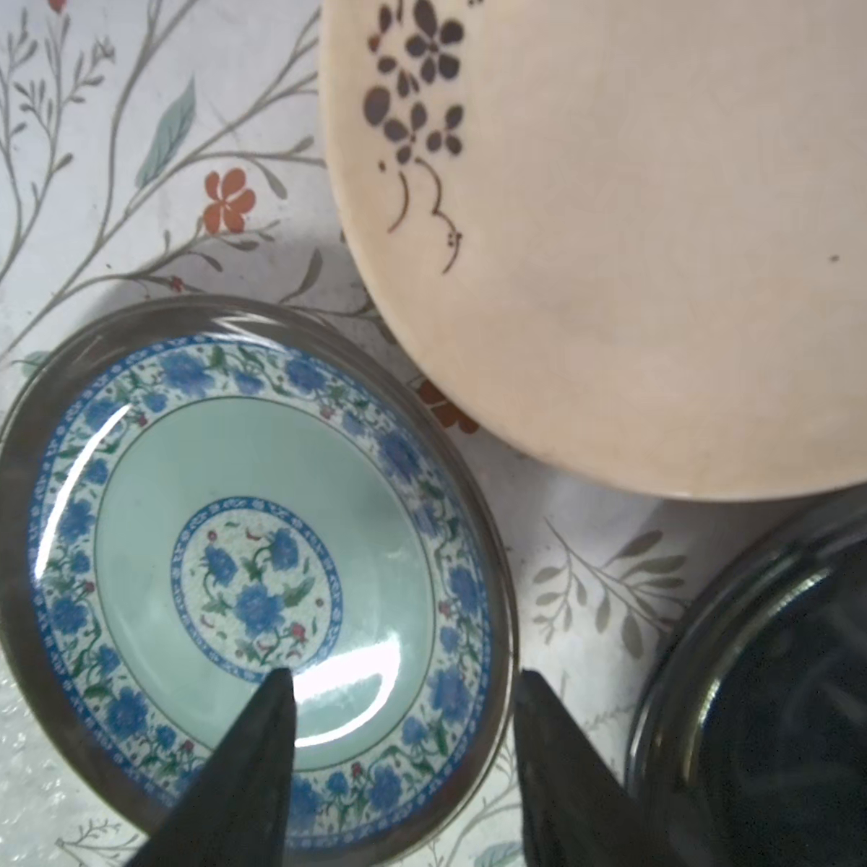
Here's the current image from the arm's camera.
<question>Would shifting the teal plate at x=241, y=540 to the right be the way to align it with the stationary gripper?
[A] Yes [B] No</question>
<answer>[A] Yes</answer>
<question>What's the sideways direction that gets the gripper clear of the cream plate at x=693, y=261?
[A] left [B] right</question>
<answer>[A] left</answer>
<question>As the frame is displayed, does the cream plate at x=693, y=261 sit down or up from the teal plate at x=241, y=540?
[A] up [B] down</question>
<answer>[A] up</answer>
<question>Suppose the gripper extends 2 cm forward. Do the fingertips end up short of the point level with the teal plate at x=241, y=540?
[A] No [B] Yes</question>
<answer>[B] Yes</answer>
